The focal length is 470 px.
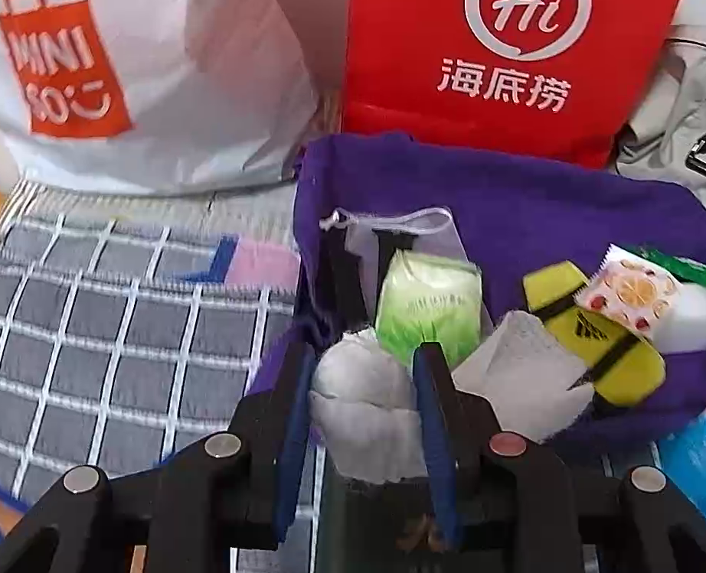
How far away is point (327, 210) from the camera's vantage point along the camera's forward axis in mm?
295

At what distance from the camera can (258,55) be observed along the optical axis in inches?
9.92

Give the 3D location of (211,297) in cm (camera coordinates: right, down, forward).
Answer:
(-8.7, 0.8, 28.2)

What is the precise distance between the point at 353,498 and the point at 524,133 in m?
0.283

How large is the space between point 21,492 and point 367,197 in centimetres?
29.5

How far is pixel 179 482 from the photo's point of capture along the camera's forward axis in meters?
0.070

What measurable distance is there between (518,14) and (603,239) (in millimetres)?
189

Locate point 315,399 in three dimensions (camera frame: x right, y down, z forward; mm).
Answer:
(-10, 30, 120)

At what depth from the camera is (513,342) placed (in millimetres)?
141

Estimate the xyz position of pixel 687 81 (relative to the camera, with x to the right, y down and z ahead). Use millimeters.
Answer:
(275, -161, 287)

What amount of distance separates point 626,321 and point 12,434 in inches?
14.60

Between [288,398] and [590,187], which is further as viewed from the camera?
[590,187]

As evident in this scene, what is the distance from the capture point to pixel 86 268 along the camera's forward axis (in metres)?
0.278

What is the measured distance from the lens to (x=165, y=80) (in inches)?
8.41

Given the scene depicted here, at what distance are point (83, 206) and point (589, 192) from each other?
1.292 feet

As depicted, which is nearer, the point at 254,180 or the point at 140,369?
the point at 140,369

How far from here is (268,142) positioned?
305mm

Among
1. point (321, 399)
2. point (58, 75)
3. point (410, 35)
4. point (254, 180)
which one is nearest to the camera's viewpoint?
point (321, 399)

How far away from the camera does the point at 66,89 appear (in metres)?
0.210

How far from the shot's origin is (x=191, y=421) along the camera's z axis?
23.8 centimetres

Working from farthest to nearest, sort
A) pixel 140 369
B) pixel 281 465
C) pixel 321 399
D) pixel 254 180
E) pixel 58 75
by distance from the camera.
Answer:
pixel 254 180 → pixel 140 369 → pixel 58 75 → pixel 321 399 → pixel 281 465

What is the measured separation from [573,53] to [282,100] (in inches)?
8.02

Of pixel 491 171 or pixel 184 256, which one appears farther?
pixel 491 171
